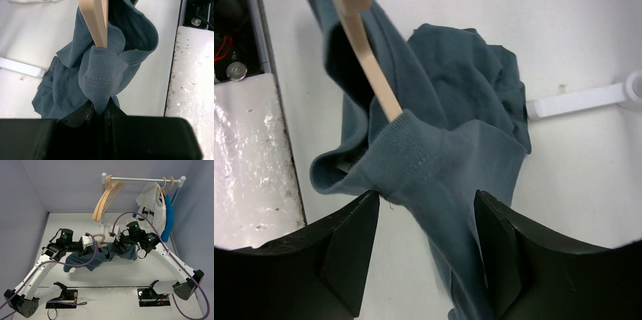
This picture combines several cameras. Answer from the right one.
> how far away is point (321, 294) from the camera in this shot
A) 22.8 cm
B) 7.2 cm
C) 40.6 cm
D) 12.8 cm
B) 7.2 cm
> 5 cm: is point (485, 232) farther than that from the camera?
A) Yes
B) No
A) Yes
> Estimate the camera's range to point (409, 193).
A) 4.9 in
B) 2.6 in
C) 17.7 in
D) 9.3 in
A) 4.9 in
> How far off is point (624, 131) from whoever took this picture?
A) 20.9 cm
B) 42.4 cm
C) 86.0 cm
B) 42.4 cm
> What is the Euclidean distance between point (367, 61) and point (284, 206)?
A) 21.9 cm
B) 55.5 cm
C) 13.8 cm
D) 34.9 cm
D) 34.9 cm
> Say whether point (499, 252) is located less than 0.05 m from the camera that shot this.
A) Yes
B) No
B) No
